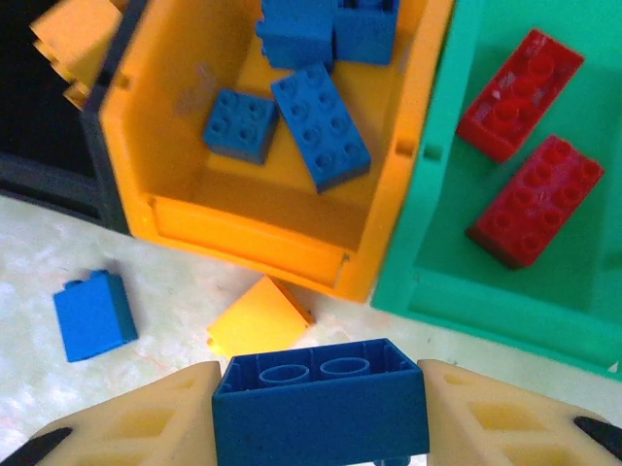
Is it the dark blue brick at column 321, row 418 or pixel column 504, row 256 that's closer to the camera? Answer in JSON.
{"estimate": "dark blue brick at column 321, row 418"}
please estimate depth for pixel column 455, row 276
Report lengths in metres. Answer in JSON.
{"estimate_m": 0.197}
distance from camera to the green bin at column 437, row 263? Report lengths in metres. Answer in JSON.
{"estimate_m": 0.199}
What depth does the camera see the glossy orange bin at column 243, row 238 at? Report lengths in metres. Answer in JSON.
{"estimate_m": 0.173}
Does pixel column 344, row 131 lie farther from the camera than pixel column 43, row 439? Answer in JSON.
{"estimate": true}
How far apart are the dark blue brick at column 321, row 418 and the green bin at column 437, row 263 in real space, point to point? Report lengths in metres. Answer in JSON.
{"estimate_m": 0.140}
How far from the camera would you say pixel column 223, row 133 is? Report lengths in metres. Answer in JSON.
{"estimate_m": 0.199}
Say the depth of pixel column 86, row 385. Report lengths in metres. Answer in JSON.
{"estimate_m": 0.207}
